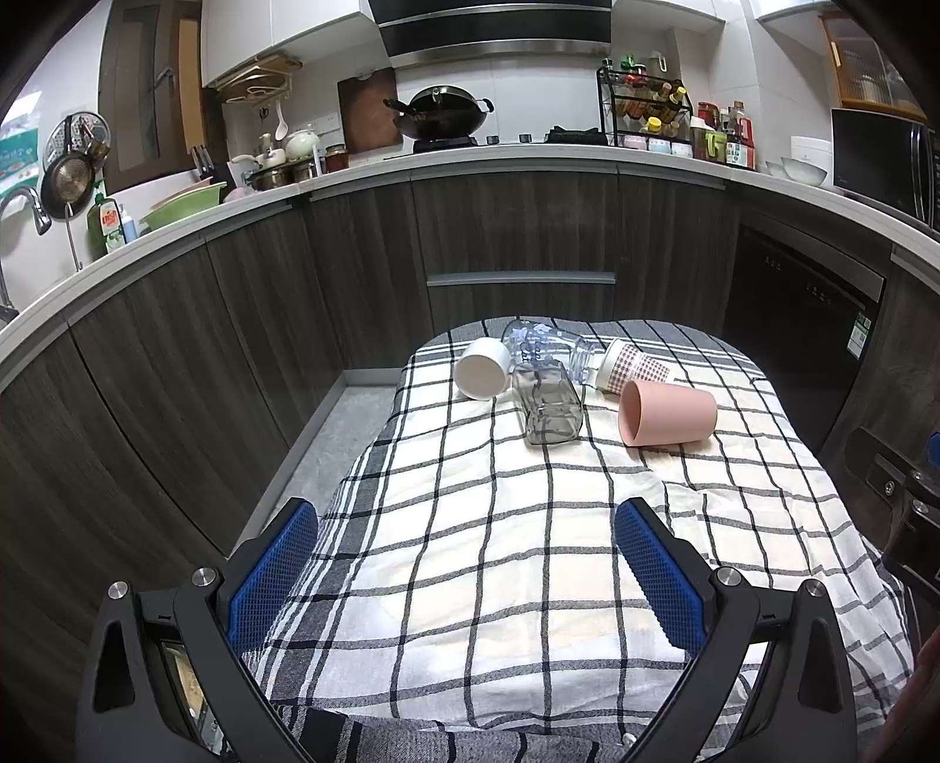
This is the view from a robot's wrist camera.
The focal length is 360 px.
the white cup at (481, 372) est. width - 2.7 inches
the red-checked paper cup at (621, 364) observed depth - 16.4 inches
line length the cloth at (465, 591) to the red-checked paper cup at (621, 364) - 12.4 inches
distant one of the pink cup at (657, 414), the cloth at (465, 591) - The pink cup
